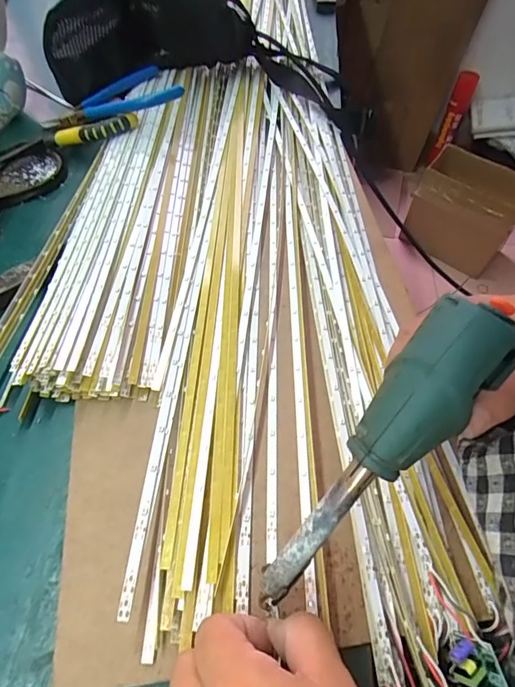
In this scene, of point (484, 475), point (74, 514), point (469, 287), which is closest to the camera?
point (484, 475)

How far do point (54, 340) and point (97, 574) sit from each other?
0.150 m

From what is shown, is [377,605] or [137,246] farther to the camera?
[137,246]

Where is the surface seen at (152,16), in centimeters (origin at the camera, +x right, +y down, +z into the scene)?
(-11.5, -35.8, 45.7)

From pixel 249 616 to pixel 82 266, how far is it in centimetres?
26.6

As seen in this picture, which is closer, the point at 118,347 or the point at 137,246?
the point at 118,347

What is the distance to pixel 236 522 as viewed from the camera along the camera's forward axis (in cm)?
25.8

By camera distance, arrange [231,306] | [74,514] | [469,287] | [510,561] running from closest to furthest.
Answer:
[510,561] < [74,514] < [231,306] < [469,287]

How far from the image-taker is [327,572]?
24.9cm

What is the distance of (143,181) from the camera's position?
402 millimetres

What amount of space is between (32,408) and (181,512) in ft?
0.427

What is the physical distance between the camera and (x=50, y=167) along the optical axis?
1.400ft

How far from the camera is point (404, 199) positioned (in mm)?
1268

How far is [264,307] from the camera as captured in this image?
0.342m

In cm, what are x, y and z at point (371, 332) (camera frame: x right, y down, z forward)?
(8.5, -0.9, 32.0)

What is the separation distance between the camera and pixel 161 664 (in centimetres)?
22.6

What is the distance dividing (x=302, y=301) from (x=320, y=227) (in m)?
0.080

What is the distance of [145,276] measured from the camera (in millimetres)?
346

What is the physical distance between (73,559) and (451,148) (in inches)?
42.64

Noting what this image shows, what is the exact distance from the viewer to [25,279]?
0.335 meters

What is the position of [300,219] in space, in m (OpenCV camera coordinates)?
(0.038, -0.112, 0.384)

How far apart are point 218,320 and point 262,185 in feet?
0.527

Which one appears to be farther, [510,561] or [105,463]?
[105,463]
